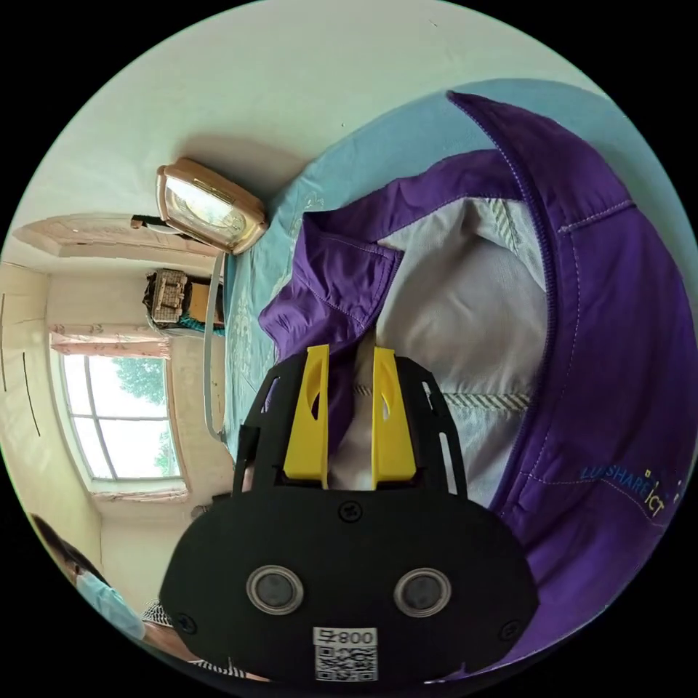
Find out if the spot at pixel (268, 276) is farther than 8 inches from the camera
Return a boolean.
=> True
Find out if the spot at pixel (273, 270) is farther than 8 inches from the camera
Return a boolean.
=> True
Find out if the spot at pixel (179, 413) is farther than 50 inches from the camera
Return a boolean.
=> True
Find out if the spot at pixel (486, 204) is farther than 3 inches from the camera
Return a boolean.
=> True
